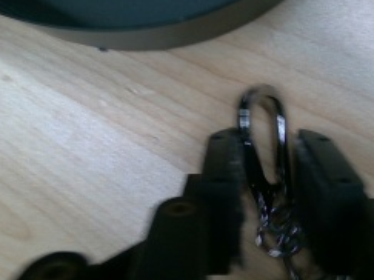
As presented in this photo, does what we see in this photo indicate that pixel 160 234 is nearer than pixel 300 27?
Yes

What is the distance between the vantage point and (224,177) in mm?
72

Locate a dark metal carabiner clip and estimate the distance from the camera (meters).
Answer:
[264,136], 0.105 meters

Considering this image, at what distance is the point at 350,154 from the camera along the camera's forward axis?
10.3cm

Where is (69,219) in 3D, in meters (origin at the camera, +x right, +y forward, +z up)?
(-0.039, 0.120, -0.027)

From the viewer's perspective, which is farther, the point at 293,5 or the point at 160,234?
the point at 293,5

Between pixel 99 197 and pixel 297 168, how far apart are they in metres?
0.068

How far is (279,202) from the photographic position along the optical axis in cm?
9.1

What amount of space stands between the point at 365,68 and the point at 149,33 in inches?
2.66

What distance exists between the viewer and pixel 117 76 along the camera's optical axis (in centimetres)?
11.2

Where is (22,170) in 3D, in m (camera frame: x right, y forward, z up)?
(-0.054, 0.121, -0.010)

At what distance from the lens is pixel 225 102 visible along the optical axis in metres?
0.108

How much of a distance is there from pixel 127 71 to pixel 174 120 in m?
0.022

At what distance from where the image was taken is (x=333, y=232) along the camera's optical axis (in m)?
0.068

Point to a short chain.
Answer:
(276,234)

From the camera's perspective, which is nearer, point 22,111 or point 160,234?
point 160,234

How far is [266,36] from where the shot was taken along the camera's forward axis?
10.4cm

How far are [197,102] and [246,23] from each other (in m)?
0.029

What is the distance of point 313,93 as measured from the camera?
10.3cm
